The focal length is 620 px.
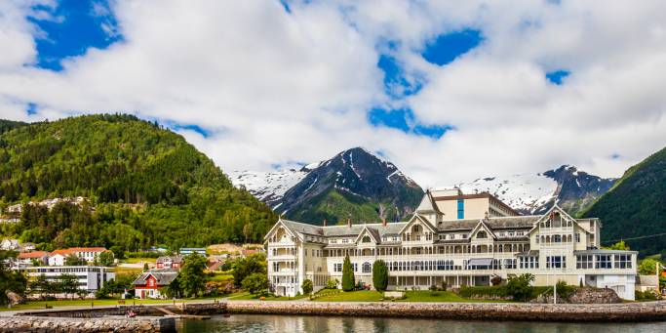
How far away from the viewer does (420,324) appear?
71250mm

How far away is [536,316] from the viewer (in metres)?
73.5

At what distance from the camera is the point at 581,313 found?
7231 cm

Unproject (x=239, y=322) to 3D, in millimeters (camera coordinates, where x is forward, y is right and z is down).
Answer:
(77125, -11608, 19347)

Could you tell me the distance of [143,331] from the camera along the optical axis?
66.2m

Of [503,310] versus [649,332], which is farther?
[503,310]

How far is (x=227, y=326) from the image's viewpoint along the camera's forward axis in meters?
72.6

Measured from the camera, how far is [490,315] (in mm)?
75625

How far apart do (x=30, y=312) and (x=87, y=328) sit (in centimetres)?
1349

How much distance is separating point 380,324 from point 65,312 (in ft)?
132

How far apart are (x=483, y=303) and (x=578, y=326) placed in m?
14.4

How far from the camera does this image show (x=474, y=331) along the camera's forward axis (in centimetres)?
6378

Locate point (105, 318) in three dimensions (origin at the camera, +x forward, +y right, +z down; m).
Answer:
(69.25, -25.30, 16.94)

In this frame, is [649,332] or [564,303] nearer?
[649,332]

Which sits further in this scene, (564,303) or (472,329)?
(564,303)

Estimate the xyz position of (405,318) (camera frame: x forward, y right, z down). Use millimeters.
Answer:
(78250, 9079, 19139)

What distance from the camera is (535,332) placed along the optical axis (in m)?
62.0

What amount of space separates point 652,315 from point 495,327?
19.9 m

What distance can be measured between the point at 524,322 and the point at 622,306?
1219cm

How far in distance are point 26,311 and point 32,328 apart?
44.7ft

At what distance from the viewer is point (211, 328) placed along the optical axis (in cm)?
7125
